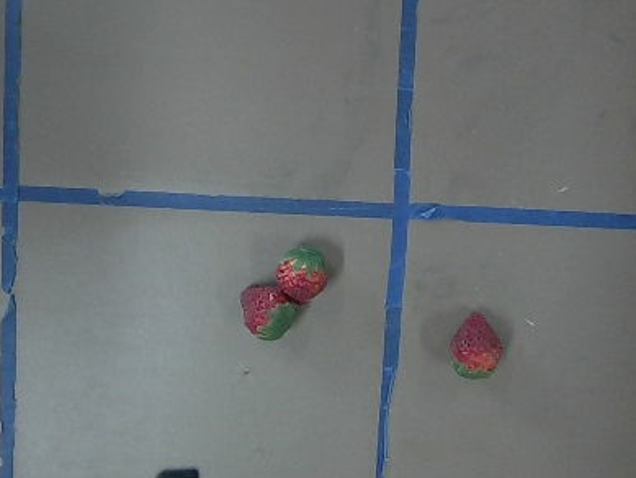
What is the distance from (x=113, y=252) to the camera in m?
0.489

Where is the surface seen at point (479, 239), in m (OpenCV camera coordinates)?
(0.103, 0.001, 0.478)

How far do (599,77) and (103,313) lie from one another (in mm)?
346

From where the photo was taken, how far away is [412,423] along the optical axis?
495mm

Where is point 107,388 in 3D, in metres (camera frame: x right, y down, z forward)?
(-0.134, 0.095, 0.500)

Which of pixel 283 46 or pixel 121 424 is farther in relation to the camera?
pixel 121 424

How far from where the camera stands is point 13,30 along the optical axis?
473 millimetres

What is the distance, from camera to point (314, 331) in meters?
0.491

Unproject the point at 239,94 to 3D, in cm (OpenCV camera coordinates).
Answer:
(-4.8, -9.0, 47.2)

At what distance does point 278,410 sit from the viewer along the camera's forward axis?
19.60 inches

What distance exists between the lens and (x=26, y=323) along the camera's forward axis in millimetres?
496

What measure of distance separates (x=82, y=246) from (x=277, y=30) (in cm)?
18.2

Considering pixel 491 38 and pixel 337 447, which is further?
pixel 337 447

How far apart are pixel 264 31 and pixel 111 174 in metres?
0.130

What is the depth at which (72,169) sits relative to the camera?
1.583ft

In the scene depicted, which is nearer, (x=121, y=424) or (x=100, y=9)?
(x=100, y=9)

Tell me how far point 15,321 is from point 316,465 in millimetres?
213

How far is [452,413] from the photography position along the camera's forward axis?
0.493m

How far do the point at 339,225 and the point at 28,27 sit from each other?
0.226 meters

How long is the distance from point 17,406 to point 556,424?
348 millimetres

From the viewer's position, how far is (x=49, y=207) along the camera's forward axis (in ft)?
1.595
